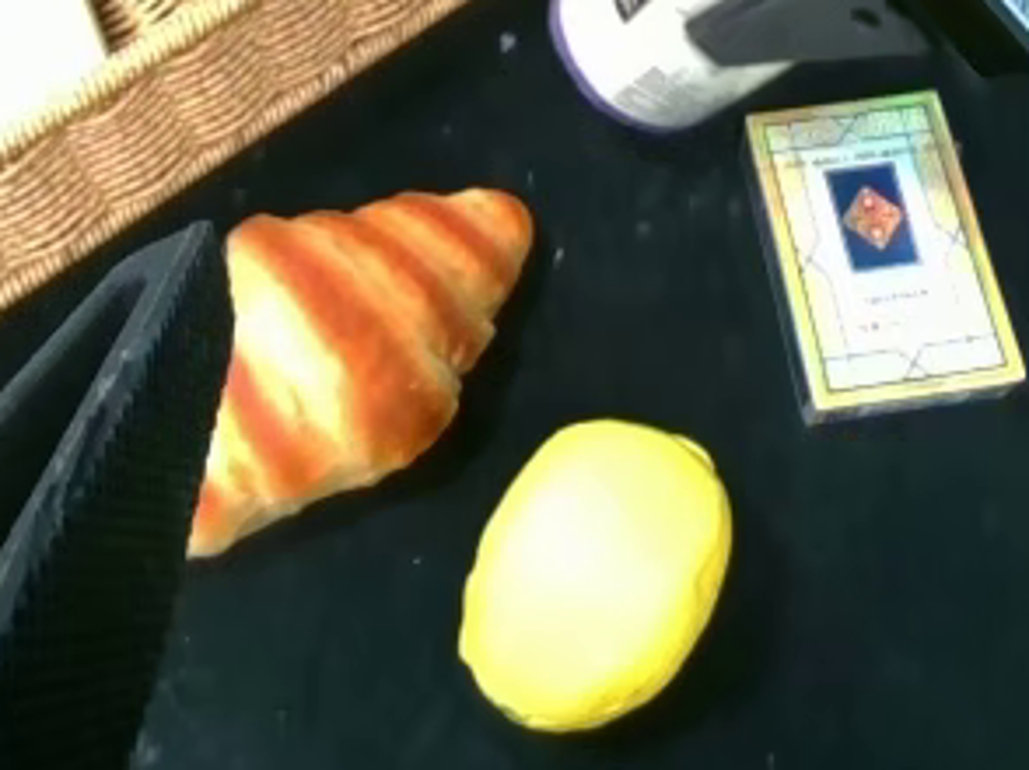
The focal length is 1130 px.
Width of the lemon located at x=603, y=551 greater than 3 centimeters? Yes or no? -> yes
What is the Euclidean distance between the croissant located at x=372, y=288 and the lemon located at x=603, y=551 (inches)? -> Straight-line distance, the croissant located at x=372, y=288 to the lemon located at x=603, y=551: 3.7 inches.
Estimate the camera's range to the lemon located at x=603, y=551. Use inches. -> Relative to the camera, the lemon located at x=603, y=551 sits at a depth of 10.5 inches.
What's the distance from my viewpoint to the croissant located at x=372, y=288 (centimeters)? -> The estimated depth of the croissant located at x=372, y=288 from the camera is 30.5 centimeters.
